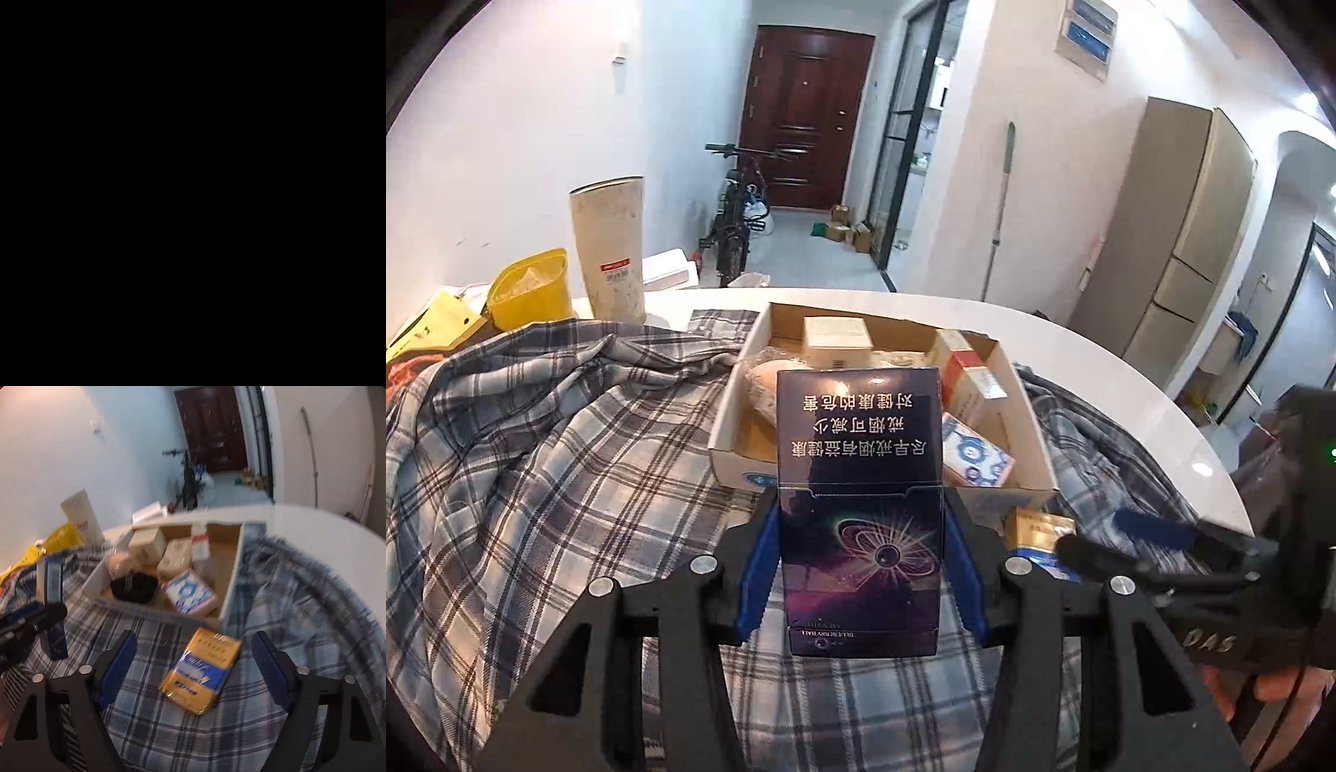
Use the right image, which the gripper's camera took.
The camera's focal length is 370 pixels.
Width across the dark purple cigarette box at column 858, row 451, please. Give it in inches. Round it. Looks like 2 inches.
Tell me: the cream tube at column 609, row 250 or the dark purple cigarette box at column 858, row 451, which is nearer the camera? The dark purple cigarette box is nearer the lens.
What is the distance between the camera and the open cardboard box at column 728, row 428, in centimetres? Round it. 23 centimetres or so.
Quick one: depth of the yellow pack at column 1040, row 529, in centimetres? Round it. Roughly 22 centimetres from the viewpoint.
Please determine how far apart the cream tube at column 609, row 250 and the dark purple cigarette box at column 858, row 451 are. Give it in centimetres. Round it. Around 34 centimetres.
